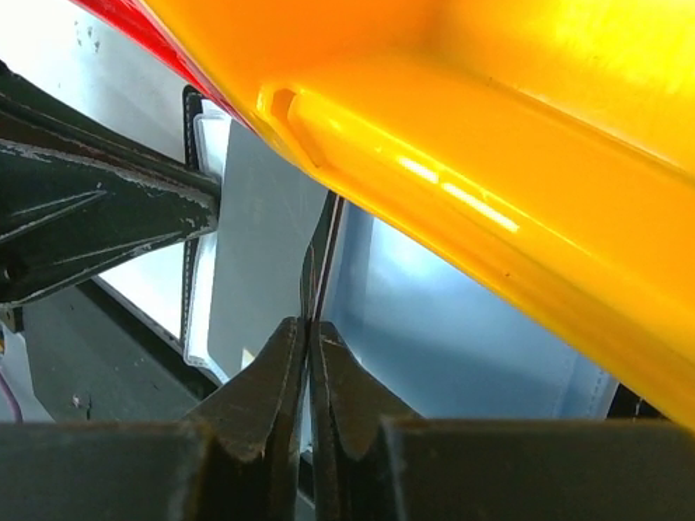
1. From where the camera stands, is the grey card near (254, 252) or the orange wall near (503, 109) closer?
Going with the orange wall.
2. the depth at the spot at (376, 409)?
The depth is 3.3 inches.
3. What's the camera's distance to the spot at (569, 203)?
I'd say 2.9 inches.
